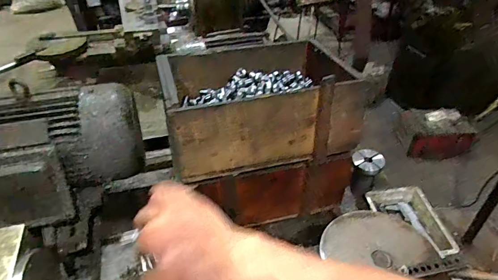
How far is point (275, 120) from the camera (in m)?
0.642
